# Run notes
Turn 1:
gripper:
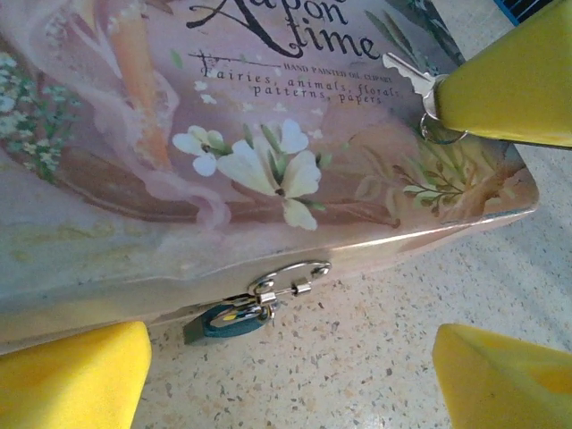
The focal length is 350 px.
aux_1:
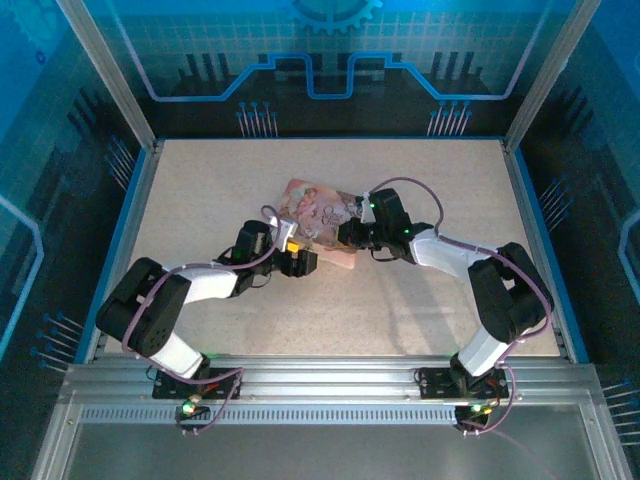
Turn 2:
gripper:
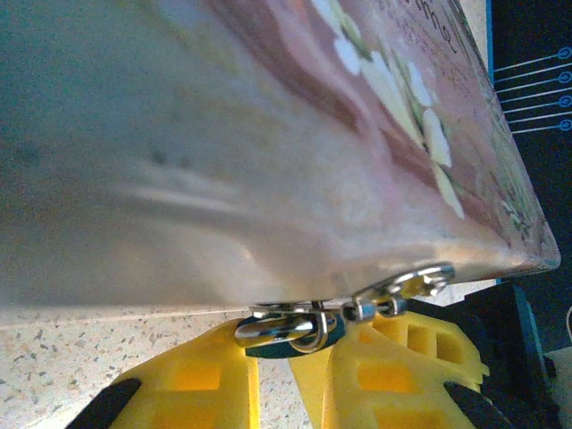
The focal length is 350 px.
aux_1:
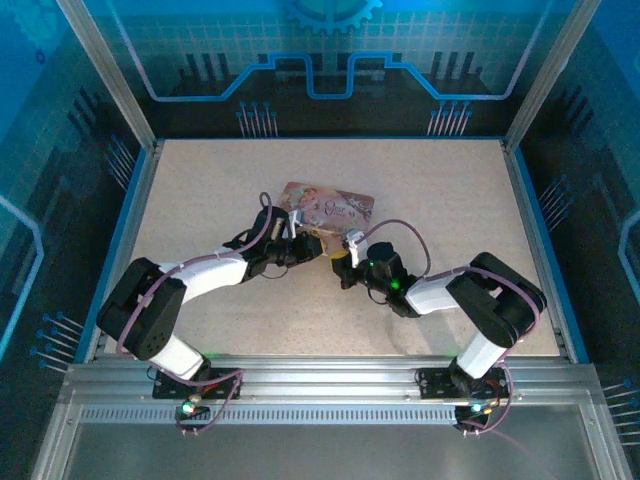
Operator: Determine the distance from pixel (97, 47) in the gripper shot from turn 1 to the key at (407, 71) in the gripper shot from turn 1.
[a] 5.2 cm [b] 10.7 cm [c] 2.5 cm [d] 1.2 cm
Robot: [b] 10.7 cm
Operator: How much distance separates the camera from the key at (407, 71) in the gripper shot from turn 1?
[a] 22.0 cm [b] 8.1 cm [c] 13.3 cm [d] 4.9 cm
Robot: [c] 13.3 cm
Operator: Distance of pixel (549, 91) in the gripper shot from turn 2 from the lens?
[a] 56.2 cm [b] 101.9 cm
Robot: [a] 56.2 cm
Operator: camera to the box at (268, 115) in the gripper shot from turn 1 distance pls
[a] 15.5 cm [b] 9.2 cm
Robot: [b] 9.2 cm
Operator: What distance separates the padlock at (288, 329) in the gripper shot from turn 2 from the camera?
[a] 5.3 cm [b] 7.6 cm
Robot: [b] 7.6 cm
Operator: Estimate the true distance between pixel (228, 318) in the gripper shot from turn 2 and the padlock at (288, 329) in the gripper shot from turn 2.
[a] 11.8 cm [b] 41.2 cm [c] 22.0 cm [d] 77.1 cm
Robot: [a] 11.8 cm
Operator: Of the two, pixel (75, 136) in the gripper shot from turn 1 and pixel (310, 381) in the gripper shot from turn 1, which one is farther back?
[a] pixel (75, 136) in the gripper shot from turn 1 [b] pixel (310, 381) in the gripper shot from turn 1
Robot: [b] pixel (310, 381) in the gripper shot from turn 1
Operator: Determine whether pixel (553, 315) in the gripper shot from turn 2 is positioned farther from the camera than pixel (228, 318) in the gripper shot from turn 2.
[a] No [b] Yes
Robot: [b] Yes
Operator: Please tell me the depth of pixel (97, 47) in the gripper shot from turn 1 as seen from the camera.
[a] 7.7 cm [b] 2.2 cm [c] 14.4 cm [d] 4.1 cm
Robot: [a] 7.7 cm
